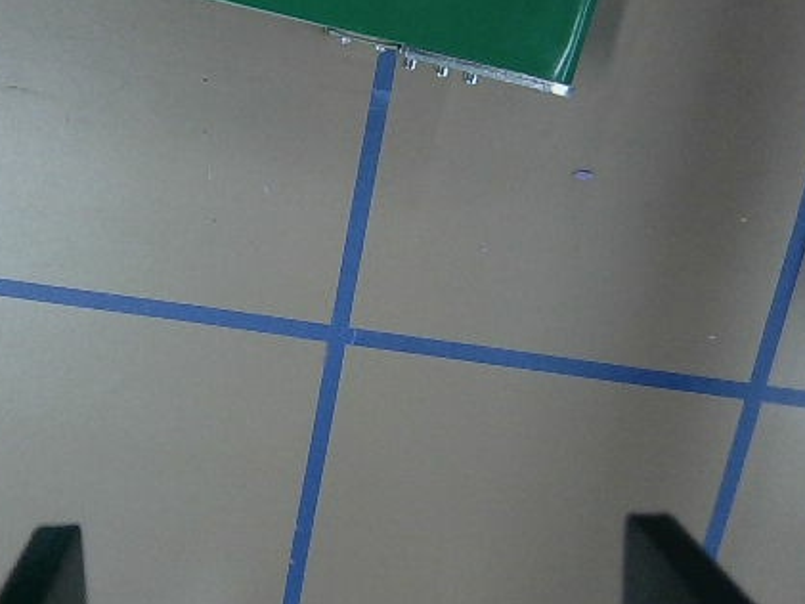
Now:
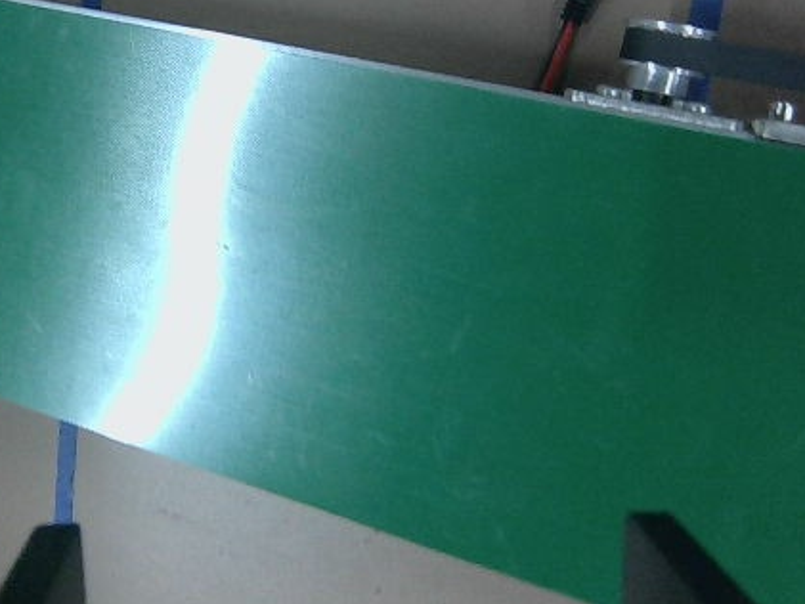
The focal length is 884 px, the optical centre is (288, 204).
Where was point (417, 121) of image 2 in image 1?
out of view
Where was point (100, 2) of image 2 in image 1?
out of view
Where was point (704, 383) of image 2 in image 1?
out of view
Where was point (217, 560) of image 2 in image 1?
[62, 126]
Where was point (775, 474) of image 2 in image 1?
out of view
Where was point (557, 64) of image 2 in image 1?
out of view
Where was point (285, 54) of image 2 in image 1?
out of view
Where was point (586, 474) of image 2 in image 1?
out of view
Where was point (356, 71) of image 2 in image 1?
out of view
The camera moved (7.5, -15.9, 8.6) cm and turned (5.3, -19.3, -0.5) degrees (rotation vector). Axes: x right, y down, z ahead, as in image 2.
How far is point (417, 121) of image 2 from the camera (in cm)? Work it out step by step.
Match in image 1: out of view, so can't triangulate
Depth by eye ≈ 27.2 cm
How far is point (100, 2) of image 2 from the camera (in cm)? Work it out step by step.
Match in image 1: out of view, so can't triangulate
Depth by eye ≈ 38.2 cm
